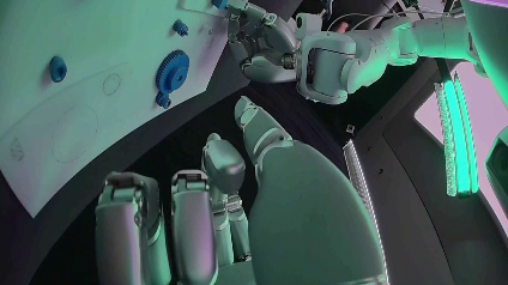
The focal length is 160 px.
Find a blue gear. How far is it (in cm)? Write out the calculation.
Pixel: (173, 73)
Edges: (165, 94), (179, 51)
Apparent size = sqrt((179 - 165)^2 + (94 - 51)^2) = 45 px
Actual size ≈ 5.7 cm
Depth = focal length * actual size / apparent size = 160 * 5.7 / 45 = 20.3 cm
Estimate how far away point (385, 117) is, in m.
2.05
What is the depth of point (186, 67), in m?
0.22
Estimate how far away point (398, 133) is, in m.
1.67
